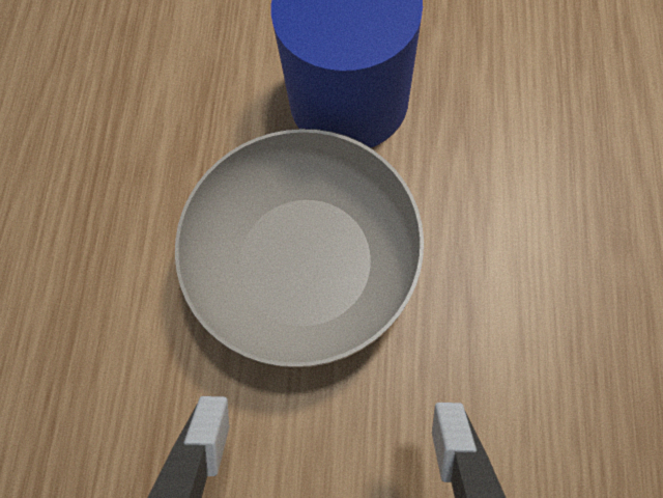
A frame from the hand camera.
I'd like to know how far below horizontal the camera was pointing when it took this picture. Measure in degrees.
72 degrees
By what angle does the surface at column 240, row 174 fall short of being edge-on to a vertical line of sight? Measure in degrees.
28 degrees
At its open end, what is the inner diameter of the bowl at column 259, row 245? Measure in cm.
8.2 centimetres
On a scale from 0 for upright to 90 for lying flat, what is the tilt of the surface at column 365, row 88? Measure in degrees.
0 degrees
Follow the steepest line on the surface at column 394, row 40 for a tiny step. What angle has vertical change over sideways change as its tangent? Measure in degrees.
0 degrees
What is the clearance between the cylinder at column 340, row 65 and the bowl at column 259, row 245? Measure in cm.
0.8 centimetres
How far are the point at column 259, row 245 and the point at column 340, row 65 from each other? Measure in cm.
7.5 centimetres
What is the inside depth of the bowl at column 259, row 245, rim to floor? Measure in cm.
2.4 centimetres
